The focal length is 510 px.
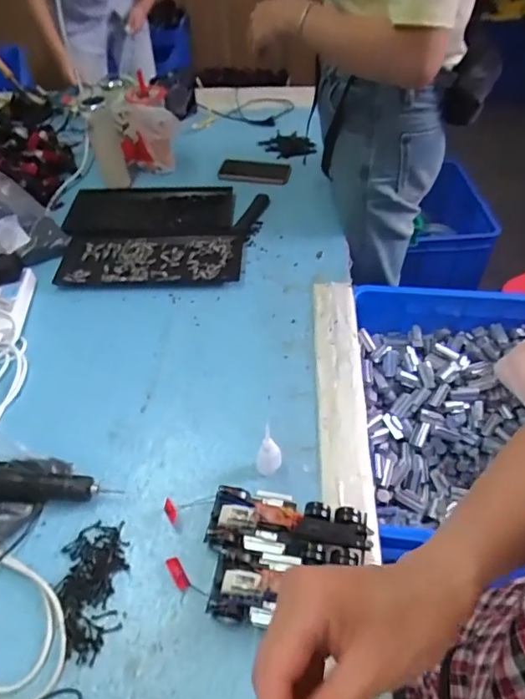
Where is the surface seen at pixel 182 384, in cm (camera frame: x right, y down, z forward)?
(-12.3, 5.4, 78.6)

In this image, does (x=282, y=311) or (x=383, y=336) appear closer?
(x=282, y=311)

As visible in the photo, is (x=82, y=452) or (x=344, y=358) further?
(x=344, y=358)

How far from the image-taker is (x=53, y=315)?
2.929 feet

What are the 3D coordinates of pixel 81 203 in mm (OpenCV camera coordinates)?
(-385, -311, 1086)

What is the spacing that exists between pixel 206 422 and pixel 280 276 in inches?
13.21

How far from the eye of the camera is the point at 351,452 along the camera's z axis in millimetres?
712

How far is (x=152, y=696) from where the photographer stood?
53.4cm

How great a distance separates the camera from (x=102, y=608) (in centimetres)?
58.7

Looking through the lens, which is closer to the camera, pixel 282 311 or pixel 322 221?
pixel 282 311

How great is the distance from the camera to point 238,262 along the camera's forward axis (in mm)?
980

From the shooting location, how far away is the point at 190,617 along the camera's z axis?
0.581 meters

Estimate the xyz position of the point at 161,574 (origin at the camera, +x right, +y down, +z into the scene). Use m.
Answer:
(-0.120, 0.269, 0.610)

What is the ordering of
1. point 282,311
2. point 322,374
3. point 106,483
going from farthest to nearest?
point 282,311, point 322,374, point 106,483

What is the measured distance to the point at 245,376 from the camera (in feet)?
2.631

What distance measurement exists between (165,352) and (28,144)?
0.631 meters

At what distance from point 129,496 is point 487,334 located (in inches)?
27.12

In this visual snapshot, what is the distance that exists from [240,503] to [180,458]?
12.7 cm

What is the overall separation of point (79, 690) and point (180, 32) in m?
2.708

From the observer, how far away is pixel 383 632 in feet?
0.771

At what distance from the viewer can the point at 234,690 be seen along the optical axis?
1.746ft

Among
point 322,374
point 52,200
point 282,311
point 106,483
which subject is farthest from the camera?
point 52,200

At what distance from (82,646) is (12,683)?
0.074 meters
